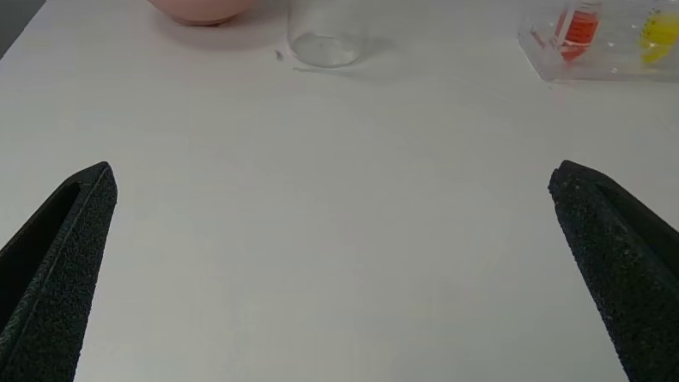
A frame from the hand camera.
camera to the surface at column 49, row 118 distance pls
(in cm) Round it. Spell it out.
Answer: Forty-one centimetres.
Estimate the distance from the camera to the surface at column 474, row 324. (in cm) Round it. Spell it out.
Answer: Thirty-one centimetres.
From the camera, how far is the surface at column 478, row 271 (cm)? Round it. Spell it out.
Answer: Thirty-four centimetres.
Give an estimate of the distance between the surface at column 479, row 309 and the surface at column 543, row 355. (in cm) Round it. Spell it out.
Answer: Four centimetres.
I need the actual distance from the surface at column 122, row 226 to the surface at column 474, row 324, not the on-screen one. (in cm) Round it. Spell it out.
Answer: Twenty-two centimetres.
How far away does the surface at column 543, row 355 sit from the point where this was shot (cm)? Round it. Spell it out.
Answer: Thirty centimetres.
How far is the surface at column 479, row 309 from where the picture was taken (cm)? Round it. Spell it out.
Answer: Thirty-two centimetres.
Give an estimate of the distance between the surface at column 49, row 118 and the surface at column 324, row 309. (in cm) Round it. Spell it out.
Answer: Twenty-seven centimetres.
